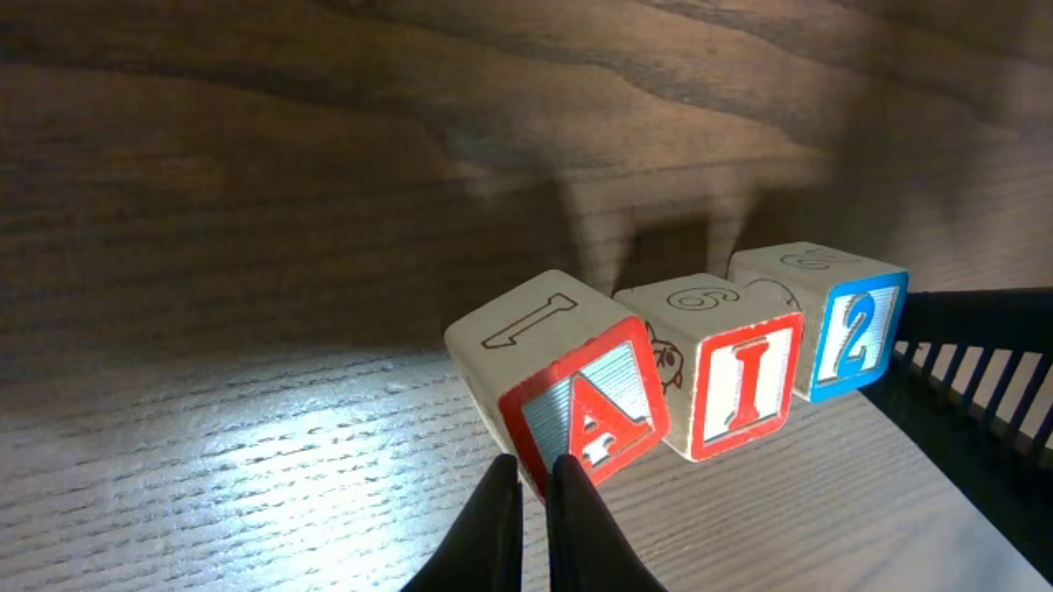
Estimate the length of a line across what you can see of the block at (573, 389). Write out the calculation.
True size ~ 4.1 cm
Endpoints: (518, 286), (616, 470)
Size in the image = sqrt((616 - 518)**2 + (470 - 286)**2) = 208 px
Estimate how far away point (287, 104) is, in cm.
8.6
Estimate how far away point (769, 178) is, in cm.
13.8
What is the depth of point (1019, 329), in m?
0.118
